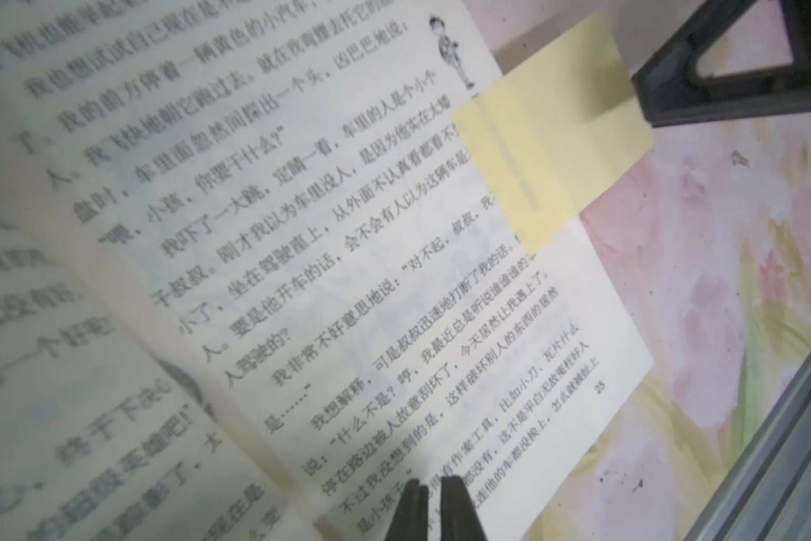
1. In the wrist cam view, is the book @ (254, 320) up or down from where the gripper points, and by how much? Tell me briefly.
Should be 1.7 inches up.
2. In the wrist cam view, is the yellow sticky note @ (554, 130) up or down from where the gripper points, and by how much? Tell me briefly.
Should be 3.2 inches up.
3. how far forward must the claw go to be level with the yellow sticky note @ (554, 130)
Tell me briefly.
I'd say 2.9 inches.
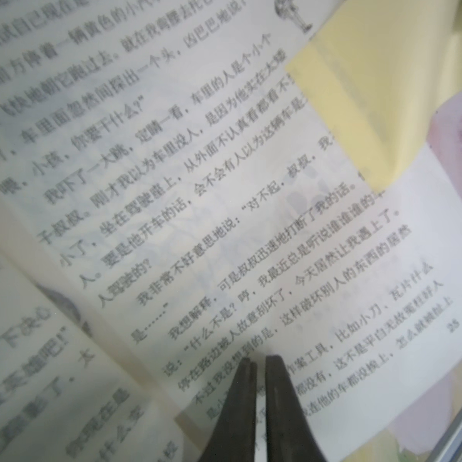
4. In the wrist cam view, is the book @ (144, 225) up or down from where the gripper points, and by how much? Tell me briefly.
Should be 2.0 inches up.
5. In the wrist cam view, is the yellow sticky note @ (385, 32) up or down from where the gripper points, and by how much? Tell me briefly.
Should be 4.1 inches up.
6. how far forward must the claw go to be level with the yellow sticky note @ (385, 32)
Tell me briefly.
I'd say 2.2 inches.
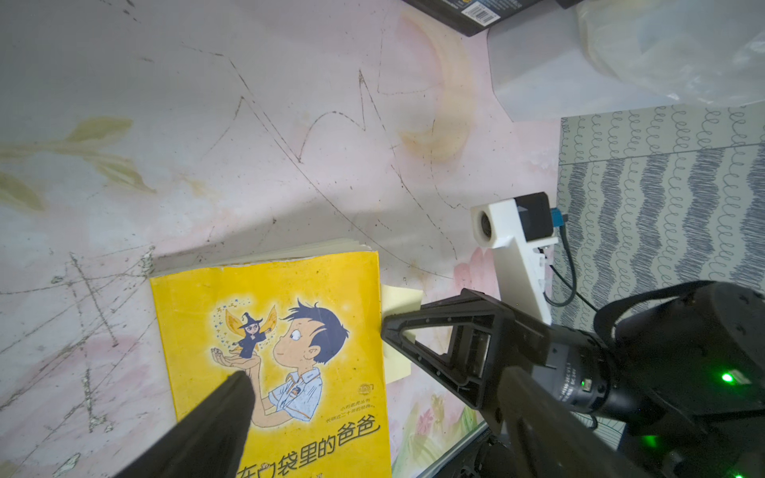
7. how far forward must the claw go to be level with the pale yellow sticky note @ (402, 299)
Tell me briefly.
I'd say 4.3 inches.
